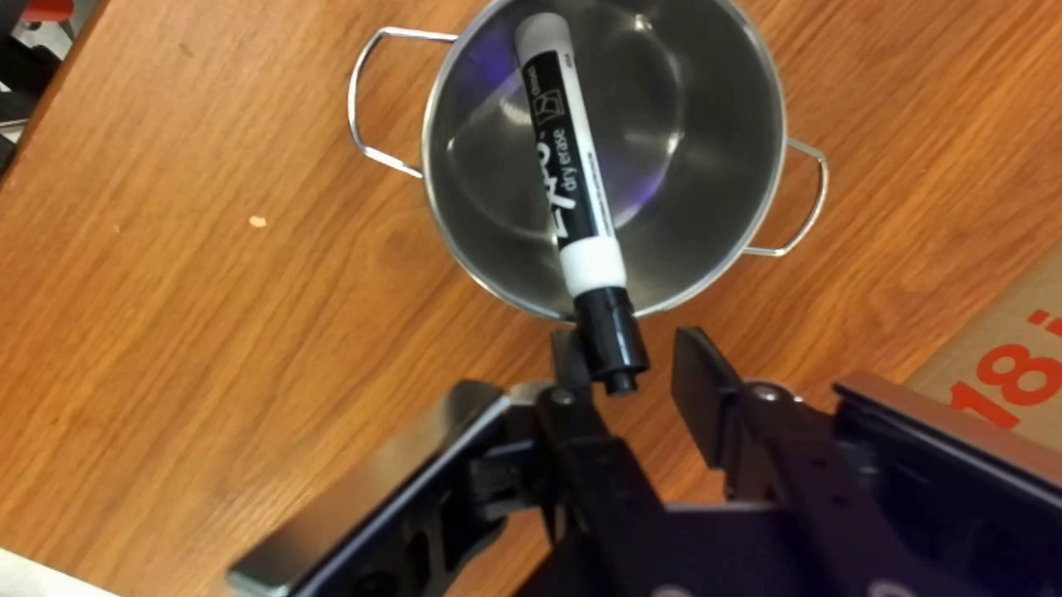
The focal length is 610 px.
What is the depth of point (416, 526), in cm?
9.1
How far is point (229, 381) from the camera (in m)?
0.242
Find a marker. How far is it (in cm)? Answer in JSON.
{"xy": [591, 258], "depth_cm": 15.5}
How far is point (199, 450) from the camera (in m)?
0.253
